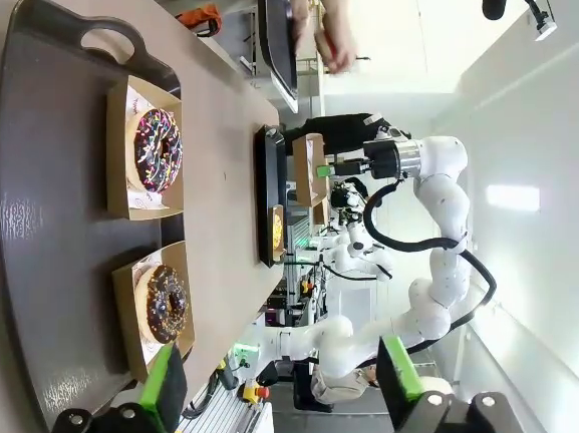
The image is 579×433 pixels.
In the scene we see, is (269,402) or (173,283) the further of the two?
(269,402)

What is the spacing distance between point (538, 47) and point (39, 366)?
117.83 inches

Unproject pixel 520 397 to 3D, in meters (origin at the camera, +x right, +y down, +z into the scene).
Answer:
(1.952, 1.506, 2.362)

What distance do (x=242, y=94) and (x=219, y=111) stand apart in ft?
0.579

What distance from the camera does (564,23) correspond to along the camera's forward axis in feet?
5.179

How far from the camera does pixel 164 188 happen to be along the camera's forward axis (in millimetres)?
400

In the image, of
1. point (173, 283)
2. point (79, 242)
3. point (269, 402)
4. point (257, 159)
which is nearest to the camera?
point (79, 242)

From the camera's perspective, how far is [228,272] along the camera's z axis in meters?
0.735

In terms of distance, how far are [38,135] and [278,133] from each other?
0.913 meters

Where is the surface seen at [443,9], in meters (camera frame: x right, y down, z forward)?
(1.838, -2.510, 3.629)

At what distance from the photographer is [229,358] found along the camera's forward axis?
1.098 metres

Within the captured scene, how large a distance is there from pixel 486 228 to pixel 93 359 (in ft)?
12.538

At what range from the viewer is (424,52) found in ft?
12.627

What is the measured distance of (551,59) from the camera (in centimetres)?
186.0

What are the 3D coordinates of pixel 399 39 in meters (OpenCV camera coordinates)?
(1.313, -2.126, 3.876)

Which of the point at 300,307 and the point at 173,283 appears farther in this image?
the point at 300,307

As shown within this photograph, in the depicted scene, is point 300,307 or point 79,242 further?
point 300,307

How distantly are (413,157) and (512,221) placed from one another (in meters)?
2.635

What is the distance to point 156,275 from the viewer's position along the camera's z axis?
0.392m

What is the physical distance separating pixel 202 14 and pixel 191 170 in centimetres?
130.7

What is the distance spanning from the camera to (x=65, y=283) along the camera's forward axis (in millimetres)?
278

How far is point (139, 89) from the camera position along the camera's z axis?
0.357 m

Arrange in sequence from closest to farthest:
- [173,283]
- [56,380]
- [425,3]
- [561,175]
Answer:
[56,380] → [173,283] → [561,175] → [425,3]
